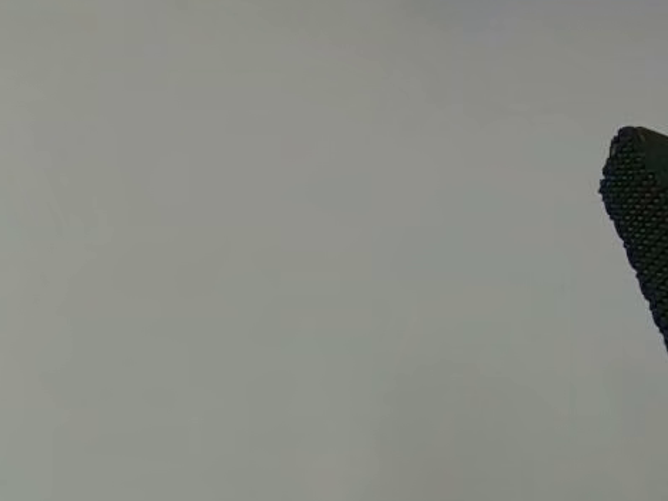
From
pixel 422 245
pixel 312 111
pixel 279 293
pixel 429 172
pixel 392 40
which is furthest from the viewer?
pixel 392 40

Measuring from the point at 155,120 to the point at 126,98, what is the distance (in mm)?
21

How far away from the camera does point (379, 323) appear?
301 millimetres

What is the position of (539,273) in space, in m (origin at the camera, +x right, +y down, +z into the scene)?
(0.067, 0.007, 0.324)

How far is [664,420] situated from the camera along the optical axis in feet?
0.926

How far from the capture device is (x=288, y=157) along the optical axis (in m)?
0.366

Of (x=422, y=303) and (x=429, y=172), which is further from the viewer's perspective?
(x=429, y=172)

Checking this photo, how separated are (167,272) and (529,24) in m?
0.238

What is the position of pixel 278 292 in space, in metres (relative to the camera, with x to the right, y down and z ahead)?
(-0.019, 0.014, 0.309)

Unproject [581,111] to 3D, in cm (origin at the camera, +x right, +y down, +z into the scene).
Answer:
(10.1, -5.9, 40.3)

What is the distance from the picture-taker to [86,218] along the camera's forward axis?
1.081ft

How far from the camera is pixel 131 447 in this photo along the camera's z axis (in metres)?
0.258

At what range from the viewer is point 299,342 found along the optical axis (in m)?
0.293

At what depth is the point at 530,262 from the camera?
329mm

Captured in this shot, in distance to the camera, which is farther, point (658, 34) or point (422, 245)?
point (658, 34)

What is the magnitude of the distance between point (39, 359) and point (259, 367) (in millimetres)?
68

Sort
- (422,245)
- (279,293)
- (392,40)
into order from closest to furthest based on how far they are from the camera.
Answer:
(279,293) → (422,245) → (392,40)

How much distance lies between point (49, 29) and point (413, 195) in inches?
8.08

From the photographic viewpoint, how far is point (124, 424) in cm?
26.4

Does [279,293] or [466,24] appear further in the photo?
[466,24]

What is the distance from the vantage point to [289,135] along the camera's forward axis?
376 millimetres

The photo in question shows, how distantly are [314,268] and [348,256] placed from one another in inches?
0.54

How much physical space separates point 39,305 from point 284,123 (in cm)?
13.5
